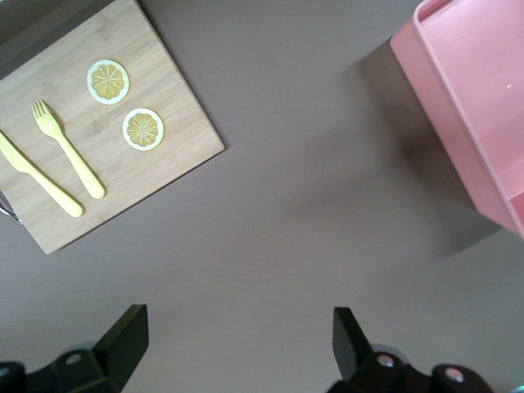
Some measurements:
Move the end effector until it points at the wooden board located at <119, 34> — how far in each direction, sideways and vertical, in mm? Answer: 183 mm left, 249 mm up
From the tips of the fingers, how far forward along the approach axis is the wooden board located at <119, 34>, in mm? Answer: 295 mm
